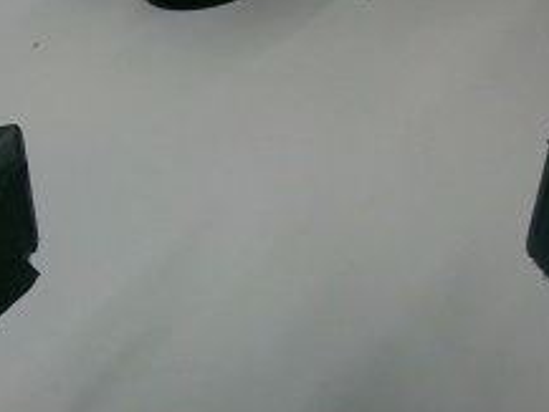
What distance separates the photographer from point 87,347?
0.525ft

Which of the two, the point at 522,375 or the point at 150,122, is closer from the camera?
the point at 522,375

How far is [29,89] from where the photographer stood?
26.1cm

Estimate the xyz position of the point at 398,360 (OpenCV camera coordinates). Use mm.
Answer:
(31, 39, 145)

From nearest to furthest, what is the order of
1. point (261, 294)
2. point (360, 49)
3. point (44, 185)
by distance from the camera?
point (261, 294), point (44, 185), point (360, 49)

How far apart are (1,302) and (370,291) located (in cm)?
10.3

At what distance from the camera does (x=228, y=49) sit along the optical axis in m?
0.256

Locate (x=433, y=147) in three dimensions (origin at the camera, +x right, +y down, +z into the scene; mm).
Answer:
(55, -20, 192)

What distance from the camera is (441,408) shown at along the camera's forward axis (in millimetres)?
135

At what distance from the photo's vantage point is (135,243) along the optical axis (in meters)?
0.184

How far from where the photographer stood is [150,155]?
8.41 inches

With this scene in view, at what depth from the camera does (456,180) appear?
0.594ft

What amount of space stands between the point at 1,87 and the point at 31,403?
6.98 inches

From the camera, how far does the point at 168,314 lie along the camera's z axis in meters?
0.164

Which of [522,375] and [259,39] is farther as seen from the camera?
[259,39]

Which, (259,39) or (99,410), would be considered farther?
(259,39)

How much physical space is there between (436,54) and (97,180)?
5.76 inches

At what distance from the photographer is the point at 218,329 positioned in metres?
0.158

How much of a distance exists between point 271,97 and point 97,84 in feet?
0.288

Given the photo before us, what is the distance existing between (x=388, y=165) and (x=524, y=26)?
0.099 meters

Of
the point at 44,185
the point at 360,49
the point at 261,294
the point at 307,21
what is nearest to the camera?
the point at 261,294

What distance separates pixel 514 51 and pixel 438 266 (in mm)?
111

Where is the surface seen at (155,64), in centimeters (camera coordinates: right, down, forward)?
(-5.7, -6.8, 25.7)
